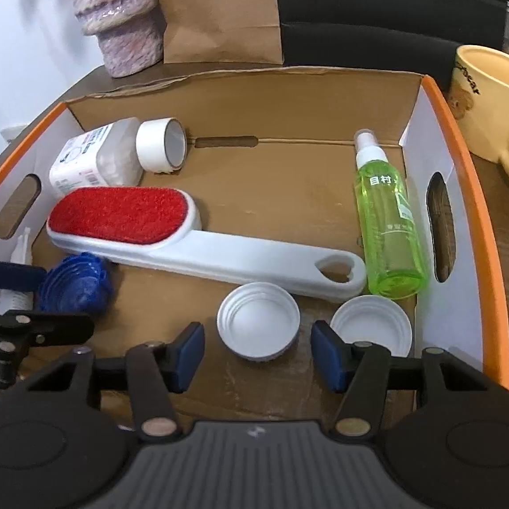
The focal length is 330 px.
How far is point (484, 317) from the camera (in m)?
0.095
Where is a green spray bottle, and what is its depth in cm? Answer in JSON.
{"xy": [388, 226], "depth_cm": 17.0}
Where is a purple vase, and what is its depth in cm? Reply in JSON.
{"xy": [115, 9], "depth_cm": 34.7}
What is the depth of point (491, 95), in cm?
18.2
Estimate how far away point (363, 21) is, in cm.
27.4
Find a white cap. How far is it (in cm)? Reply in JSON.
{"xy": [258, 322], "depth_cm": 15.5}
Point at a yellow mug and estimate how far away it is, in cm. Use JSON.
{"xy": [505, 110], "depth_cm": 18.0}
